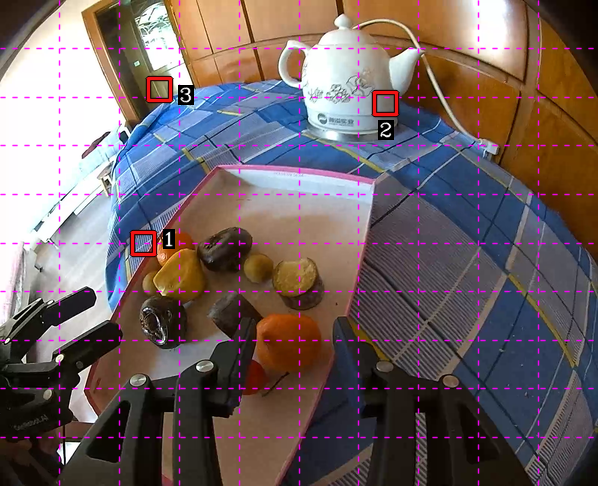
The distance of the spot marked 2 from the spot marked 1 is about three hundred seventy-one millimetres.
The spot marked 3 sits two thousand five hundred ninety-nine millimetres from the camera.
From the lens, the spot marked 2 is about two hundred forty-three millimetres away.
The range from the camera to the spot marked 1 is two hundred forty-seven millimetres.
